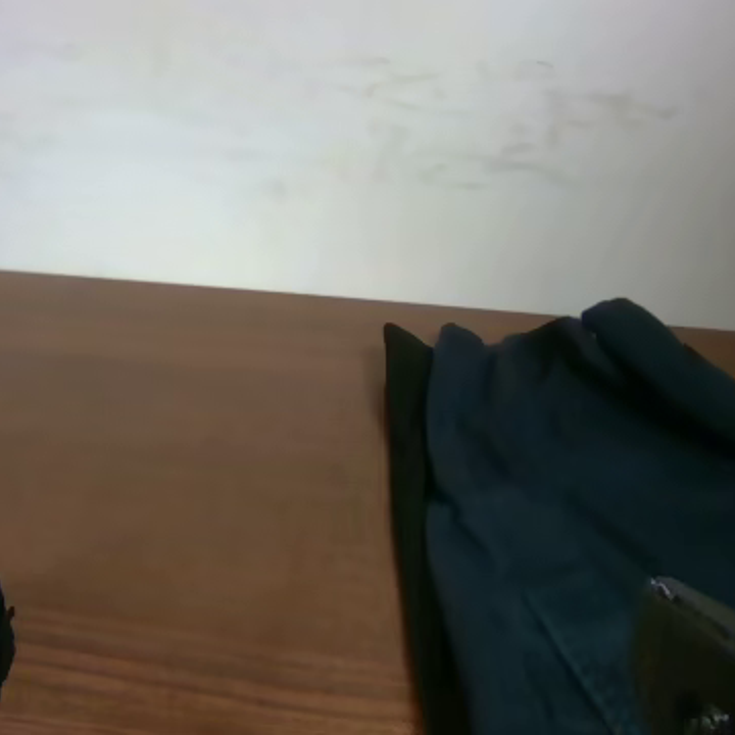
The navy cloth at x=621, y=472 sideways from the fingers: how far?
right by 17.7 centimetres
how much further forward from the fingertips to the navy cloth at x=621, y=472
25.9 centimetres
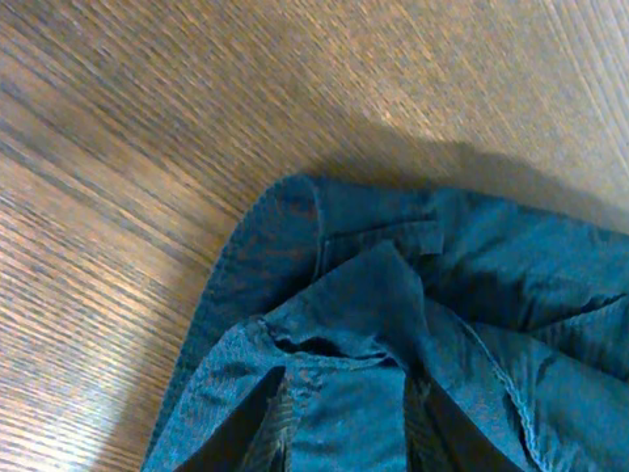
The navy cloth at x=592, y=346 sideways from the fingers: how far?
right by 13.5 centimetres
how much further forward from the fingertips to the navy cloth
11.4 centimetres
